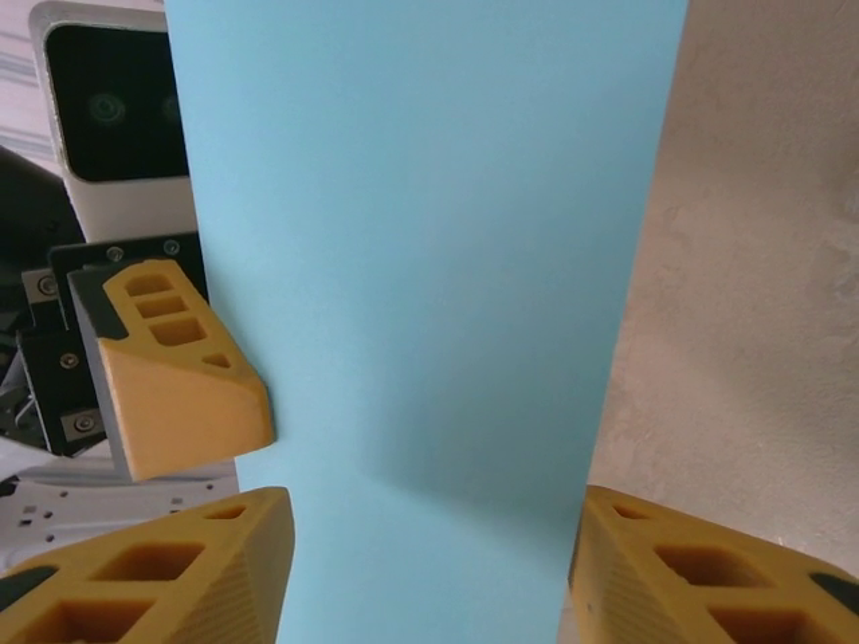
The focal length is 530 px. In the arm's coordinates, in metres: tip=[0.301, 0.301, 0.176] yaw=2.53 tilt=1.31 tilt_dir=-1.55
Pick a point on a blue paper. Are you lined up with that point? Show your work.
Blue paper: pixel (422, 173)
Going straight down, the gripper lands at: (452, 510)
Error right in the image ~ 0.034 m (measured parallel to the ground, though from here the point appears left of the landing spot)
Error up in the image ~ 0.044 m
Image right, in the arm's axes = (cos(yaw), sin(yaw)) = (cos(2.53), sin(2.53)) = (-0.819, 0.574)
Image up, in the arm's axes = (-sin(yaw), cos(yaw)) = (-0.574, -0.819)
Move = error right * image right + error up * image up = 0.034 * (-0.819, 0.574) + 0.044 * (-0.574, -0.819) = (-0.053, -0.017) m
Goal = tip + move = (0.301, 0.301) + (-0.053, -0.017) = (0.248, 0.284) m
Distance to move = sqrt((-0.053)**2 + (-0.017)**2) = 0.056 m
Lined up (within 0.02 m)? 0.056 >= 0.02, so no
